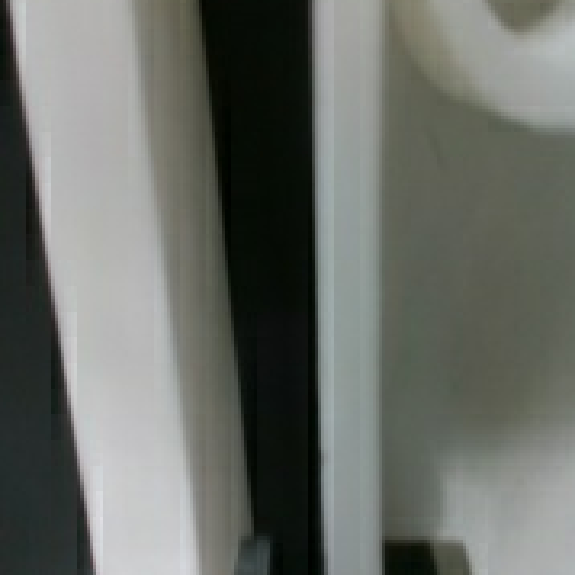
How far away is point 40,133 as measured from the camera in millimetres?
85

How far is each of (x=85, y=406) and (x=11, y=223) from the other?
0.145 ft

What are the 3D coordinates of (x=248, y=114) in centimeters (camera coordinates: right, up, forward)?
(-0.8, 2.0, 10.6)

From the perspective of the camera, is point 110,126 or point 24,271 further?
point 24,271

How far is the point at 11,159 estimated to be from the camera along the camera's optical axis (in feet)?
0.38

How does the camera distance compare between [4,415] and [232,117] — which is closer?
[232,117]

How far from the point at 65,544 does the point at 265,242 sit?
0.07 metres

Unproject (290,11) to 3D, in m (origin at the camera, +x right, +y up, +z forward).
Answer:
(0.001, 0.031, 0.101)

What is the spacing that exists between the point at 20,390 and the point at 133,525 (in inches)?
1.95

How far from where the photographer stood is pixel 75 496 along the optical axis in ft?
0.42

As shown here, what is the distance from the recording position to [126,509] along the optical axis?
9.3cm

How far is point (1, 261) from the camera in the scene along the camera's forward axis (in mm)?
121

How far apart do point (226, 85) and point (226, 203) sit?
0.01 m

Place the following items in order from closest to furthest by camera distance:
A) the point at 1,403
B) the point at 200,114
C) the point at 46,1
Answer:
the point at 46,1, the point at 200,114, the point at 1,403

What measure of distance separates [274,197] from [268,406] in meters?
0.03

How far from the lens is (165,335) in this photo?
0.286ft

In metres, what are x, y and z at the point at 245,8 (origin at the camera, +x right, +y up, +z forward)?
(-0.008, 0.032, 0.103)

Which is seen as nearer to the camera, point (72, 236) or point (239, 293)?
point (72, 236)

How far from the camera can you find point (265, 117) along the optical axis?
10.6 cm

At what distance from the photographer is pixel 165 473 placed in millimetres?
91

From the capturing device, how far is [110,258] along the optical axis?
8.7 centimetres

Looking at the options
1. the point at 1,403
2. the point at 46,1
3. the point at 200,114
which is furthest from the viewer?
the point at 1,403
